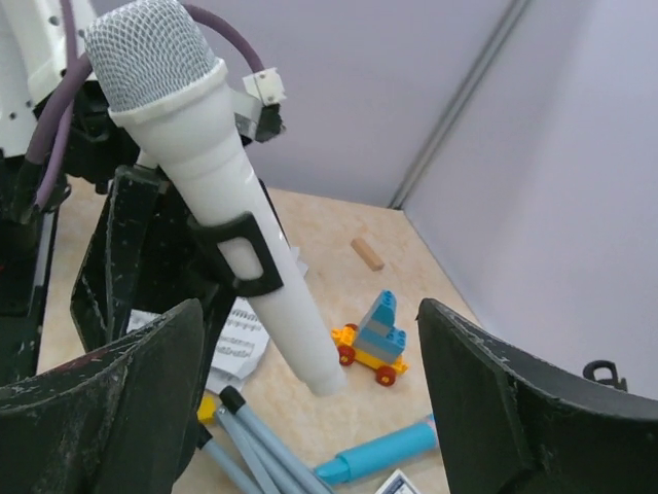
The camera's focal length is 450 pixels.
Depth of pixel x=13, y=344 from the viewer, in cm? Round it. 45
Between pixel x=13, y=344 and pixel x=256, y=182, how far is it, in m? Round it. 0.40
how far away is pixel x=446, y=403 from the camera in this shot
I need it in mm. 119
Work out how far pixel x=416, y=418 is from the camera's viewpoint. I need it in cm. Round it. 60
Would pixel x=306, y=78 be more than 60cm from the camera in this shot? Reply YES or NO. YES
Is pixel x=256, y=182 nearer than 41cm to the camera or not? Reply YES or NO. YES
